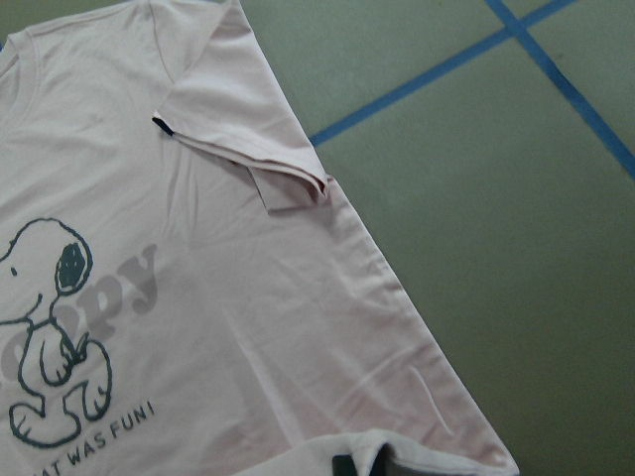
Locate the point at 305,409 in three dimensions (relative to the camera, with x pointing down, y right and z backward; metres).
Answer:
(0.110, -0.009, -0.293)

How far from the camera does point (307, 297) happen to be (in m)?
0.314

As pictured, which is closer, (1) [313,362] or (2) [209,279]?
(1) [313,362]

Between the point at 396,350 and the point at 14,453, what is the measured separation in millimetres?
277

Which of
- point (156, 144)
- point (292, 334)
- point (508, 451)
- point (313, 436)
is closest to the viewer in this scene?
point (508, 451)

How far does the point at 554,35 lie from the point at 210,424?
0.368 meters

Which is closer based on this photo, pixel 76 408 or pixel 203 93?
pixel 76 408

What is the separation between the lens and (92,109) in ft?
1.316

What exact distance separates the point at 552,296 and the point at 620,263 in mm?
47

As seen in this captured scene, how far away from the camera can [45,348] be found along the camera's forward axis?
0.341 metres

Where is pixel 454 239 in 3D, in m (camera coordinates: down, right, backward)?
(0.002, 0.091, -0.308)

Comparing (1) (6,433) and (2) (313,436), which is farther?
(1) (6,433)

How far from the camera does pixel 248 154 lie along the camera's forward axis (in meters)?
0.351

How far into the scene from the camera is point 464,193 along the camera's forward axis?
0.316m

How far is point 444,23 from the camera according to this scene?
0.359m

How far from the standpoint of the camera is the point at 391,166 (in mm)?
333

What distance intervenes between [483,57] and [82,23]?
0.366 m

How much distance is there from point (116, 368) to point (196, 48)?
26.8 cm

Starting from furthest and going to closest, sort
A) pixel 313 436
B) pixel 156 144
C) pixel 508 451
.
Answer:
pixel 156 144, pixel 313 436, pixel 508 451

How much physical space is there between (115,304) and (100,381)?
0.054 metres

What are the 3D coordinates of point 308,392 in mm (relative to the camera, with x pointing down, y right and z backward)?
(100, -7, -296)

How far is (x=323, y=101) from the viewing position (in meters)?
0.360

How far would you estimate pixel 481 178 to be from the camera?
31.7 centimetres
